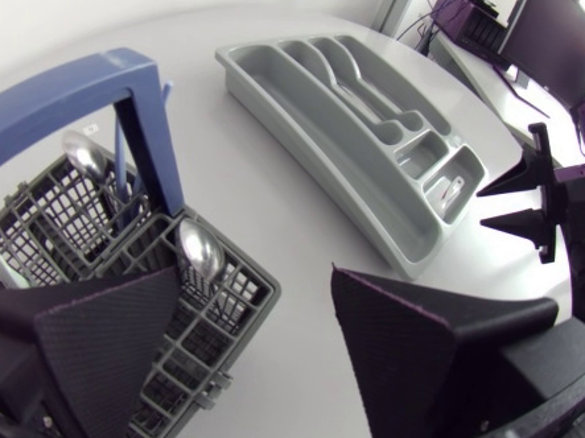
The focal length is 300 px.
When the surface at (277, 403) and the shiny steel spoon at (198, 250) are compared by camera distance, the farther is the surface at (277, 403).
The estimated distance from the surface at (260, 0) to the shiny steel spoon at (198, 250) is 760 mm.
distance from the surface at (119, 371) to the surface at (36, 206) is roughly 122 mm
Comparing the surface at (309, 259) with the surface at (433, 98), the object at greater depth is the surface at (433, 98).
